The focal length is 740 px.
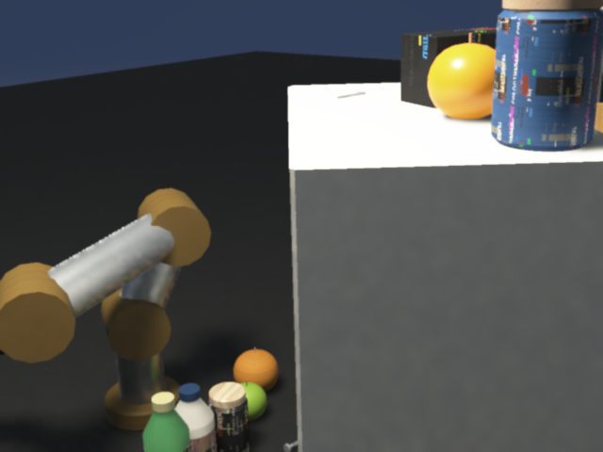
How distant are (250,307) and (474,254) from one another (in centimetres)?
112.0

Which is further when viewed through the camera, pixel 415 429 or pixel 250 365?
pixel 250 365

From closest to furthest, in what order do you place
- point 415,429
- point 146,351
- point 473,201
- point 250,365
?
point 473,201 → point 415,429 → point 146,351 → point 250,365

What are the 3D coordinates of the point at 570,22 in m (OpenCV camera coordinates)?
(0.204, -0.155, 0.563)

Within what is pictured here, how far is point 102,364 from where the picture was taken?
4.730 ft

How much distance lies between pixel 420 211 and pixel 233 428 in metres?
0.66

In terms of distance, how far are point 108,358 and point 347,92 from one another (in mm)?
822

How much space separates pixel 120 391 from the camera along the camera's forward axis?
125.8 centimetres

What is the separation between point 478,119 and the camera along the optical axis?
738 mm

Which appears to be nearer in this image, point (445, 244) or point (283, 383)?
point (445, 244)

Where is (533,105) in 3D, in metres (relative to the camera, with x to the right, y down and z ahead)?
(0.184, -0.095, 0.589)

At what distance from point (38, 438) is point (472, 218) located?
0.92 meters

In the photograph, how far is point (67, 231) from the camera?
2.20m

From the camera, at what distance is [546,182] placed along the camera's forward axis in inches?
22.62

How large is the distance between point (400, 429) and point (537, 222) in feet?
0.70

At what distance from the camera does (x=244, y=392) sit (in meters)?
1.13

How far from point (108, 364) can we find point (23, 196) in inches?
51.96

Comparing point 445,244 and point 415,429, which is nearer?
point 445,244

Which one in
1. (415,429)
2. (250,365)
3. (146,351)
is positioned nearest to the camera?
(415,429)

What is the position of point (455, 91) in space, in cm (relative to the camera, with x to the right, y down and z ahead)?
(14.5, -12.7, 70.1)

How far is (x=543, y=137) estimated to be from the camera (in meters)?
0.59

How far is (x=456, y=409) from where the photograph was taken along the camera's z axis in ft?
2.10

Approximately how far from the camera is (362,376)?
627 millimetres
